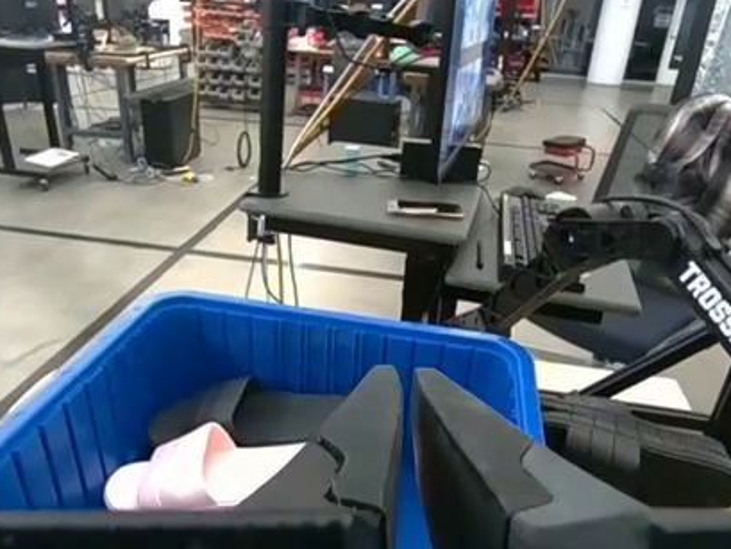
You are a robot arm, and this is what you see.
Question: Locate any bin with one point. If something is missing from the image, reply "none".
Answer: (134, 392)

